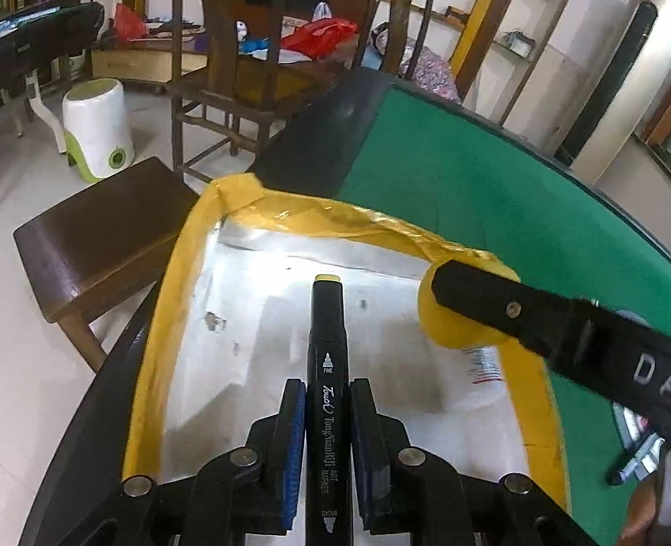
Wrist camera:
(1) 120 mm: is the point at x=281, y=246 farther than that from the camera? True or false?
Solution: True.
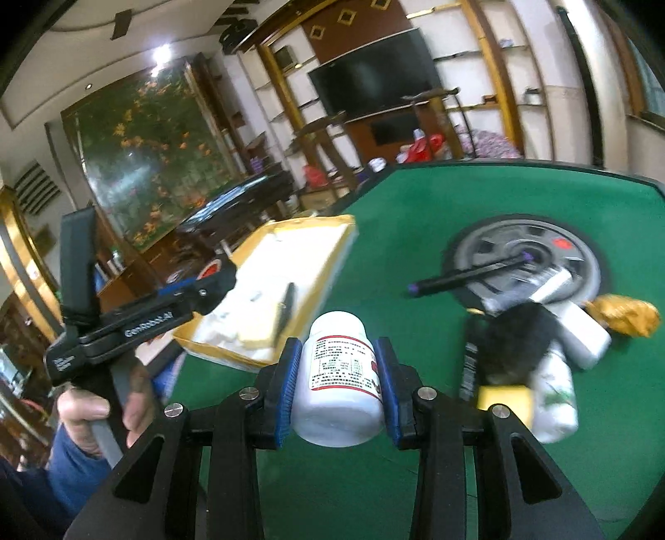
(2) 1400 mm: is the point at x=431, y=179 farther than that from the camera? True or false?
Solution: False.
